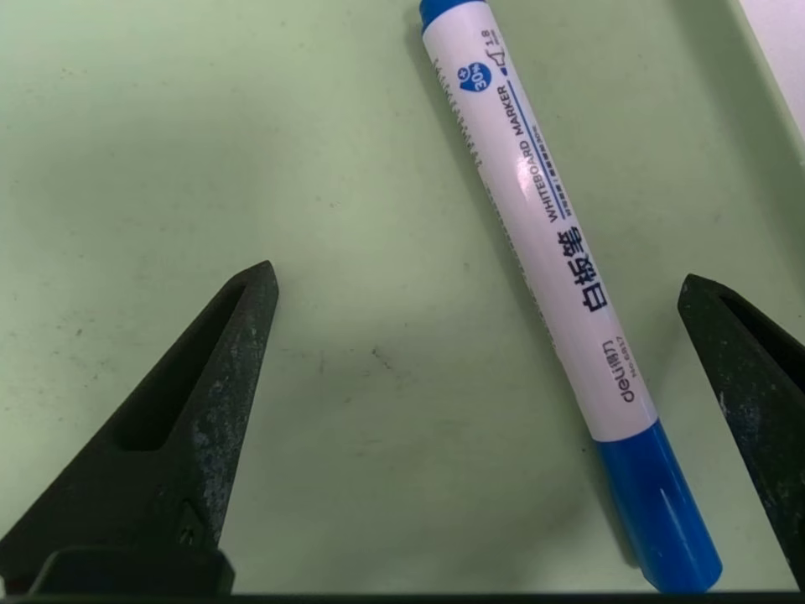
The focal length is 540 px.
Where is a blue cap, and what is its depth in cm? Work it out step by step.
Pixel: (680, 563)
Edges: (625, 527), (693, 500)
Size in pixels = √((693 - 625)² + (527 - 500)²) = 73 px
Real size ≈ 1.6 cm
Distance from the camera = focal length · real size / size in pixels = 540 · 1.6 / 73 = 11.8 cm
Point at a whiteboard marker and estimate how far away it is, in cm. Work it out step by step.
Pixel: (459, 32)
Edges: (538, 305), (600, 280)
Size in pixels = √((600 - 538)² + (305 - 280)²) = 67 px
Real size ≈ 1.4 cm
Distance from the camera = focal length · real size / size in pixels = 540 · 1.4 / 67 = 11.3 cm
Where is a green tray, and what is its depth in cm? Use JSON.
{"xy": [154, 143], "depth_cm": 12.6}
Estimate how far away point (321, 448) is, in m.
0.129
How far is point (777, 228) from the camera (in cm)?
13.5
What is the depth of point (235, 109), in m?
0.127
